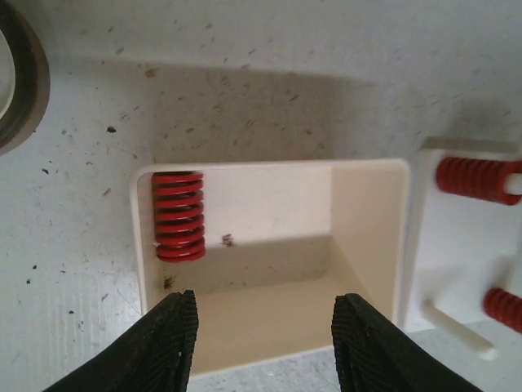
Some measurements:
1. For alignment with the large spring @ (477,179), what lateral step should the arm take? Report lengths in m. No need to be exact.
Right 0.15 meters.
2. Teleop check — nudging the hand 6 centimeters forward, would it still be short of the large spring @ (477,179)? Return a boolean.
True
